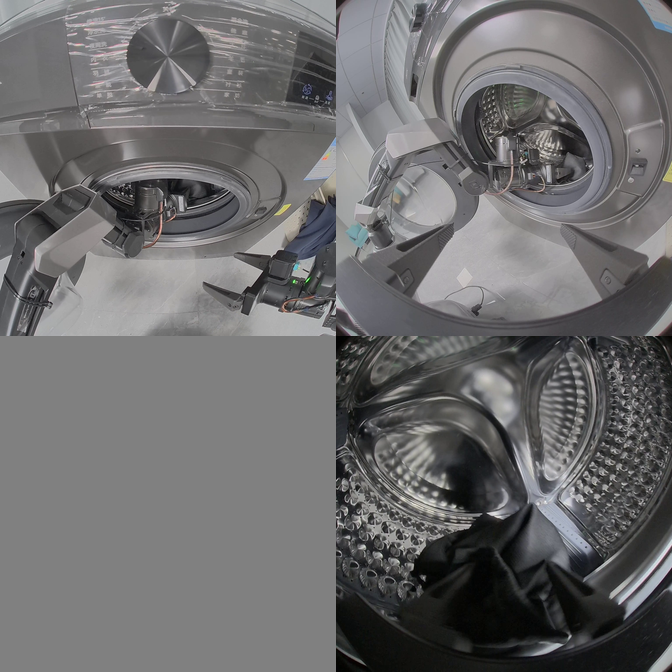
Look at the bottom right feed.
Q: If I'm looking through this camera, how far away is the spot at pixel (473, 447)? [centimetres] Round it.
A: 17 cm
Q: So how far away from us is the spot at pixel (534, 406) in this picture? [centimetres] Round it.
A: 13 cm
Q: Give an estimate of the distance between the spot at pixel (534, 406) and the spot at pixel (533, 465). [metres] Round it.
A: 0.10 m
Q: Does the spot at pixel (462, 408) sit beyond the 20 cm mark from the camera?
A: No
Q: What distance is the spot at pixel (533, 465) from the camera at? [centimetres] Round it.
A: 20 cm
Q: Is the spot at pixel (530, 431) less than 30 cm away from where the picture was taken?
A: Yes
